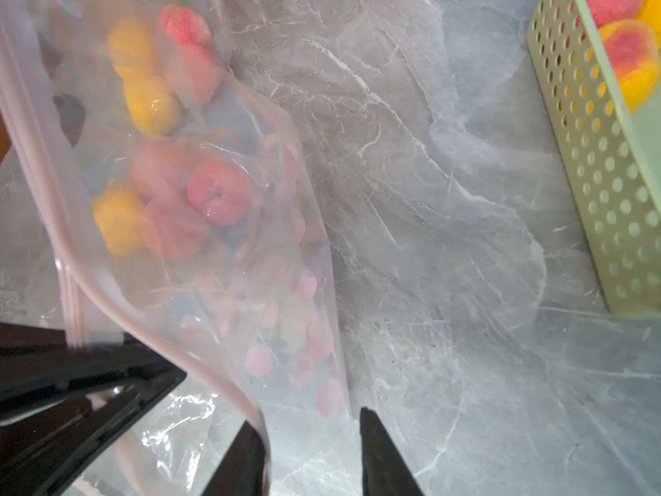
Prompt: If the basket located at (646, 179) gets towed away from the middle of the image, which side goes first, right or left?
Response: Right.

Prompt: If you stood in front of the camera, facing it, which way, left or right, would you turn your head to look straight at the peach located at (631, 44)?
Response: Left.

Prompt: With the camera held level facing south, which way from centre lies the peach, east or west?
Response: West.

